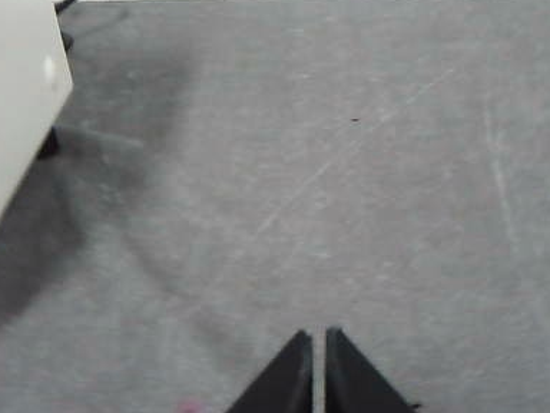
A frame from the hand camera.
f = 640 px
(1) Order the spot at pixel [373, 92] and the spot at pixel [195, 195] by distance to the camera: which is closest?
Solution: the spot at pixel [195, 195]
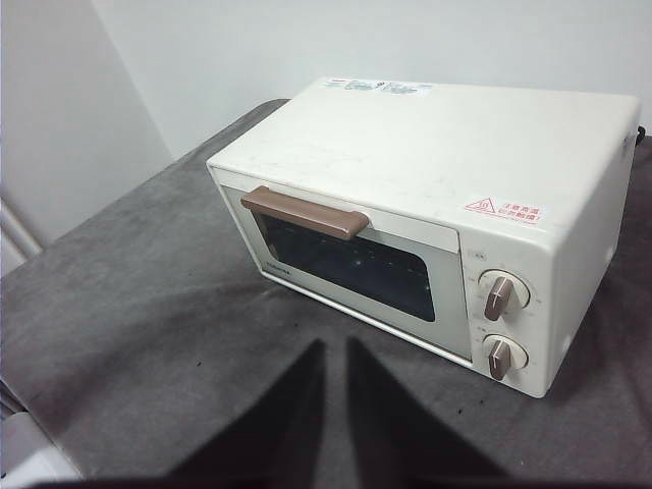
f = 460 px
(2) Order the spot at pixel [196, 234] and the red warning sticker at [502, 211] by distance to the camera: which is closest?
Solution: the red warning sticker at [502, 211]
